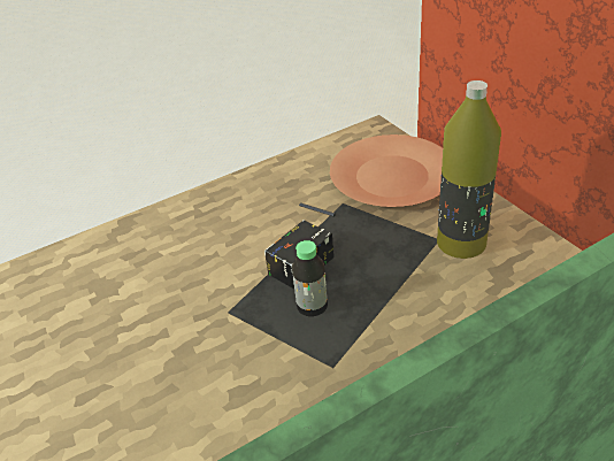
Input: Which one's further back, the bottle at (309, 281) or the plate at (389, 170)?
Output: The plate
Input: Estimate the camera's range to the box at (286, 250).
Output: Approximately 1.09m
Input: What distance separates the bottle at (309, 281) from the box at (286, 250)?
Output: Approximately 0.11m
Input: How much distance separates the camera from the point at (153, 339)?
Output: Approximately 1.04m
